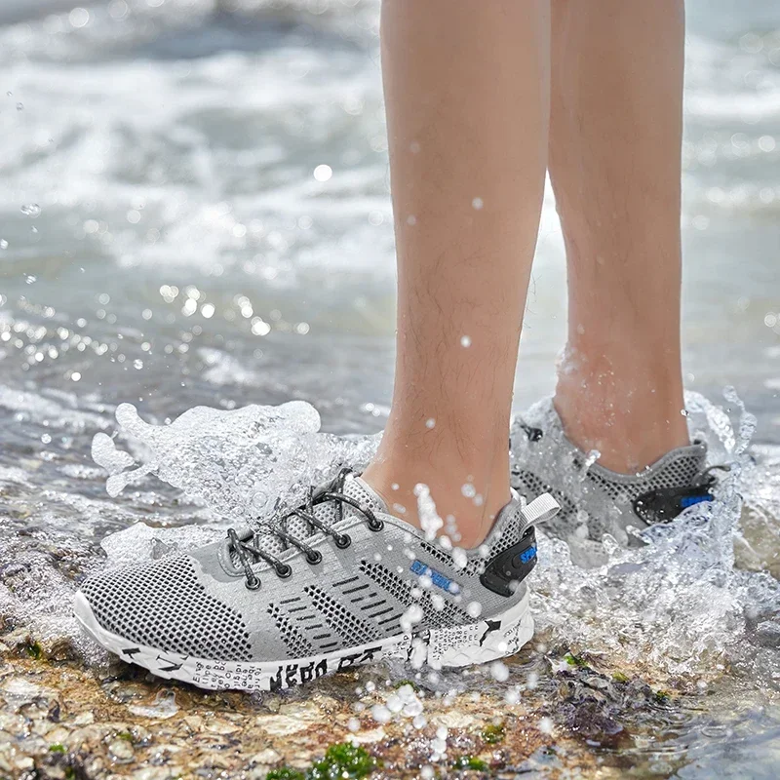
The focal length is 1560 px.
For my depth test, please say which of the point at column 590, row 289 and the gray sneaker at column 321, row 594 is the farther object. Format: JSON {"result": "point at column 590, row 289"}
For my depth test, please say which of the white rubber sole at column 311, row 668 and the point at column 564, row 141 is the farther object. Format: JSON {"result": "point at column 564, row 141"}
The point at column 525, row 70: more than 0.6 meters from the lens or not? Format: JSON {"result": true}
